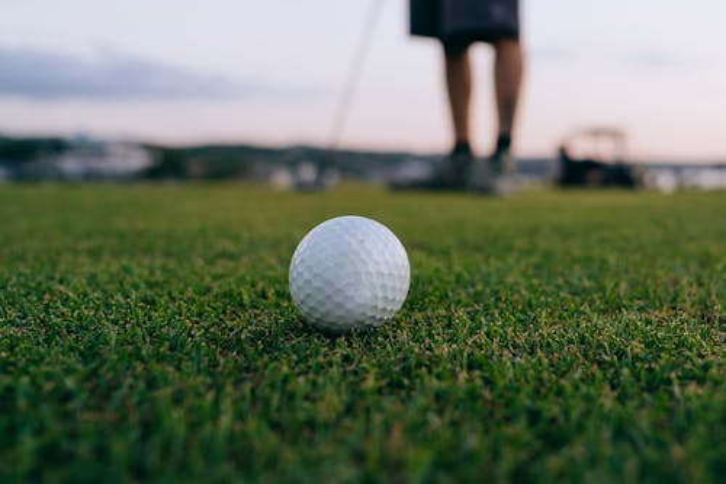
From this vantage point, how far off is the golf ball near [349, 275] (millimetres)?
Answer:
Looks like 307 millimetres.
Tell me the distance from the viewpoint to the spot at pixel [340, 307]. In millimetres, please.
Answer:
The spot at pixel [340, 307] sits about 302 millimetres away.
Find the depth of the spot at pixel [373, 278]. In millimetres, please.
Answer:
I'd say 308 millimetres.
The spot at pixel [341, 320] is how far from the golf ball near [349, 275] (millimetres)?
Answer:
Estimated: 16 millimetres.
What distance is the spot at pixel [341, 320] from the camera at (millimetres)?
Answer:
The camera is 303 millimetres from the spot at pixel [341, 320].
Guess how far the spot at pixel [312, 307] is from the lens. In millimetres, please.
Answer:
The depth is 305 millimetres.
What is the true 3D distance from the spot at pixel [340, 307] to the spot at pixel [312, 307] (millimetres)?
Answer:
Approximately 10 millimetres.
